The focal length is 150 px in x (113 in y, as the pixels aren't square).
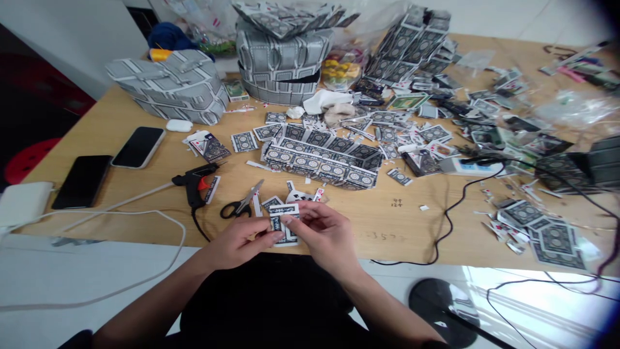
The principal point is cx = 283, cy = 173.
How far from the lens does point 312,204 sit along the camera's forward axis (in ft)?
0.756

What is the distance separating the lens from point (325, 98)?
0.440 metres

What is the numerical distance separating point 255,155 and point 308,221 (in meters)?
0.244

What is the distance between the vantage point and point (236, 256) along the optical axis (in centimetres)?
20.8

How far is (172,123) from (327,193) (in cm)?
46.7

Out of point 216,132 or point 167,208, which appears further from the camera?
point 216,132

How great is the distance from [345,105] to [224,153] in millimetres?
353

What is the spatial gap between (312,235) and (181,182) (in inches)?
11.83

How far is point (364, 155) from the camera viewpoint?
1.232 ft

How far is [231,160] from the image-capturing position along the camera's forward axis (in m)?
0.381

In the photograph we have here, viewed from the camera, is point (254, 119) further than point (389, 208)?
Yes

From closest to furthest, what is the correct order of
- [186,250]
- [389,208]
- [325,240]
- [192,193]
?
[325,240] → [186,250] → [192,193] → [389,208]

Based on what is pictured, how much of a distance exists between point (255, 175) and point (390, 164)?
1.185 ft

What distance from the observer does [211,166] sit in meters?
0.348

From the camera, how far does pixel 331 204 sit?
1.146 ft

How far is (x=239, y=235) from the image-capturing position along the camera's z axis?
0.211m

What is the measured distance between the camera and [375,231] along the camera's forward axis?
0.327 meters

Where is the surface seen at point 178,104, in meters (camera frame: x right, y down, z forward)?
(-0.236, -0.208, 0.342)

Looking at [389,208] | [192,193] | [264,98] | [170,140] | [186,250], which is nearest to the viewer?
[186,250]

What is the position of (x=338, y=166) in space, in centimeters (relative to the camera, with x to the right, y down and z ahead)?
(11.6, -2.1, 31.5)

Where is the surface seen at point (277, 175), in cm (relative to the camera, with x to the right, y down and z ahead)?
(-1.3, 0.6, 36.9)

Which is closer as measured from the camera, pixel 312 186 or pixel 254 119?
pixel 312 186

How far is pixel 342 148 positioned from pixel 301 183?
6.08 inches
